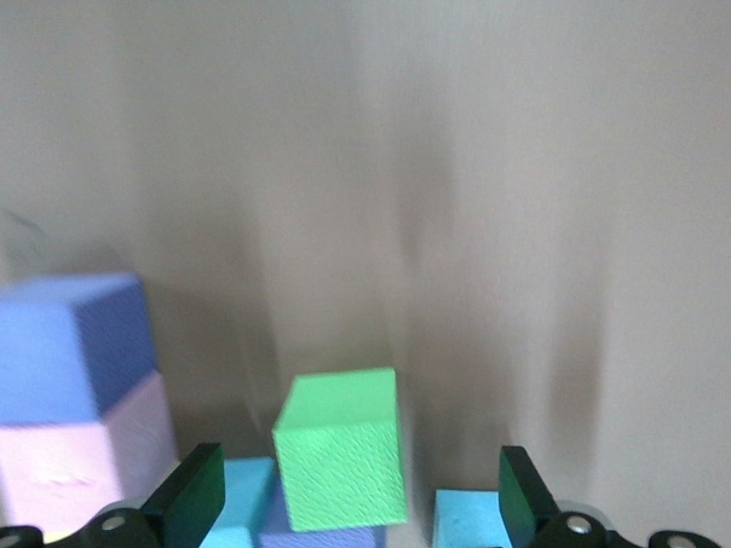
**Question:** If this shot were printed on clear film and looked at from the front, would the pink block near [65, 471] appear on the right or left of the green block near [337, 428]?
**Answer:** left

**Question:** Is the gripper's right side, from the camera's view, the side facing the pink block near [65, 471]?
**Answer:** no

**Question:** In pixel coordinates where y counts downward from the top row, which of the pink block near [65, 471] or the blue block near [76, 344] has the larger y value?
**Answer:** the pink block

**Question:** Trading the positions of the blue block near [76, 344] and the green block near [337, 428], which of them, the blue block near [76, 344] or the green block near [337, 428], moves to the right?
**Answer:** the blue block

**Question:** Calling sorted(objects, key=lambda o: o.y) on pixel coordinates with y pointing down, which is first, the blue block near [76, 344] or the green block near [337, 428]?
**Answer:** the blue block

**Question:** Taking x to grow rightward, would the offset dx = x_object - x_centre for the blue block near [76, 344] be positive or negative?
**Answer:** negative

